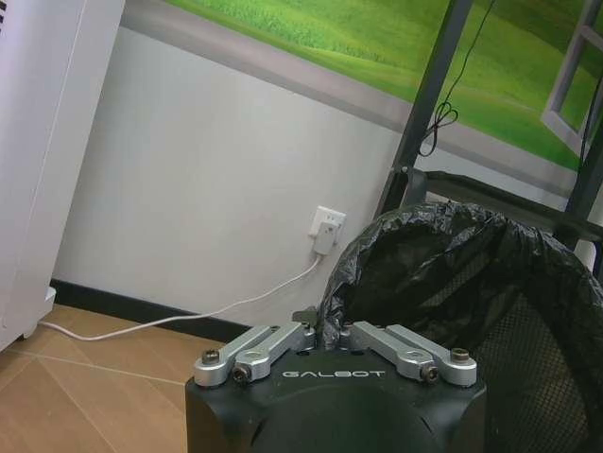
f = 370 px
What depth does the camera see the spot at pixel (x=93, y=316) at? Approximately 36.0 in.
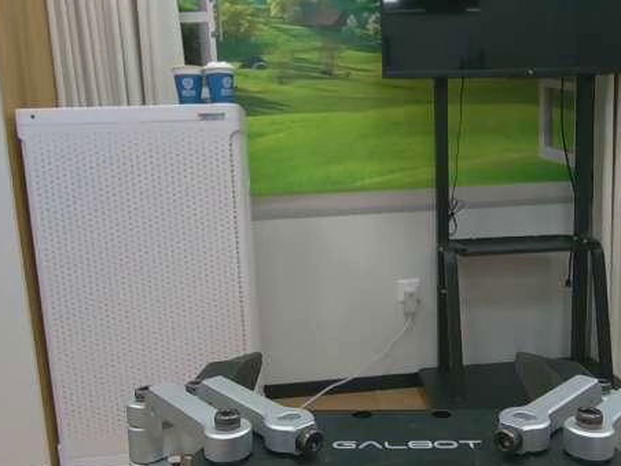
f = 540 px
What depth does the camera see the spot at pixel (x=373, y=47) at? Approximately 75.1 in.
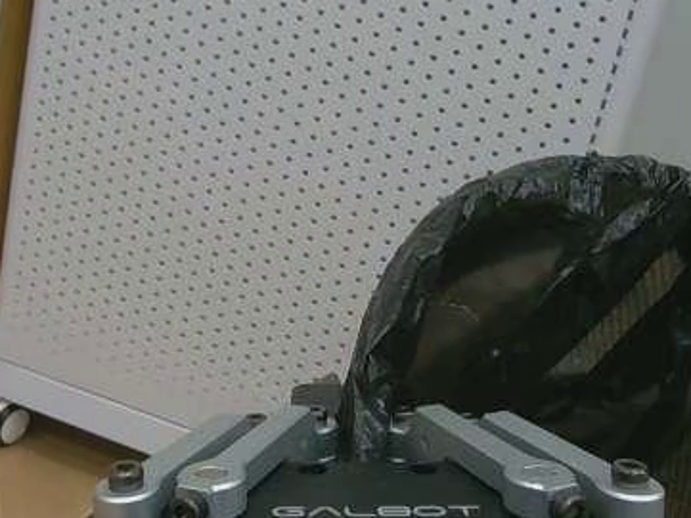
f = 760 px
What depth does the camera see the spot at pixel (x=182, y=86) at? Approximately 26.5 in.
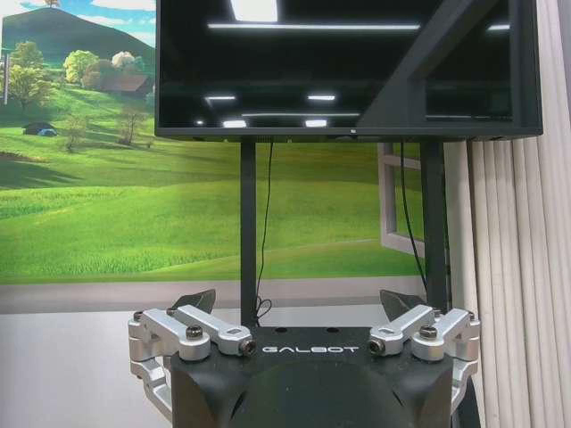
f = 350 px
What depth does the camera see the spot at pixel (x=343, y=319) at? Approximately 42.1 in.
